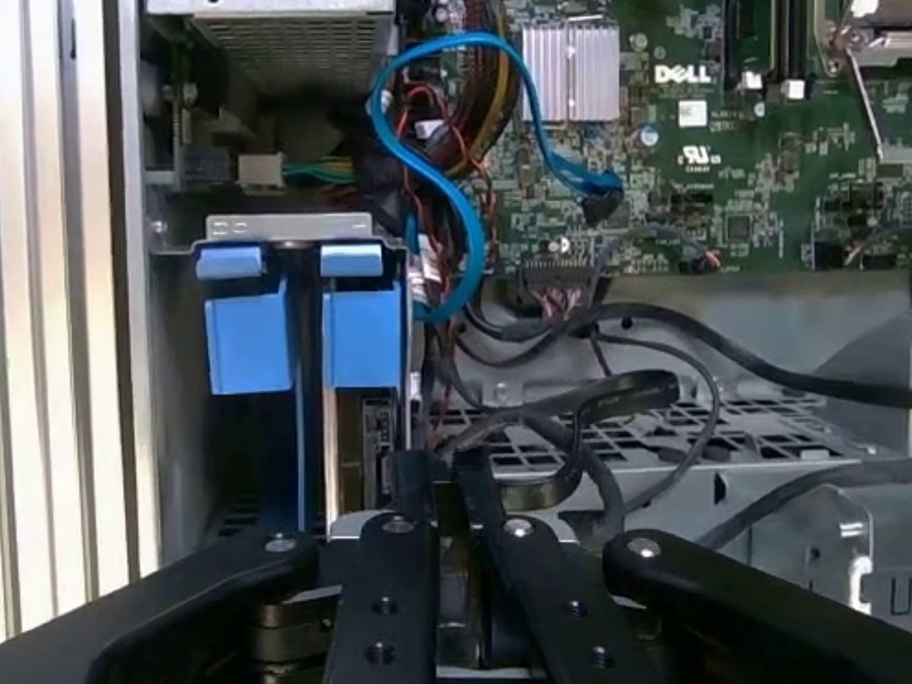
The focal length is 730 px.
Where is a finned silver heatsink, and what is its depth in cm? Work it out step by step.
Position in the image: (572, 58)
Edges: (570, 20), (573, 120)
Size in the image = sqrt((573 - 570)^2 + (120 - 20)^2) = 100 px
Actual size ≈ 4.5 cm
Depth = focal length * actual size / size in the image = 730 * 4.5 / 100 = 32.9 cm
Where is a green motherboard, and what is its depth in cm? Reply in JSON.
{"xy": [747, 141], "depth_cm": 34.1}
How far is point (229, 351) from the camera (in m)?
0.198
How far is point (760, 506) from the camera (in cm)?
24.9
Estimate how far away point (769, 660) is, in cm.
8.3
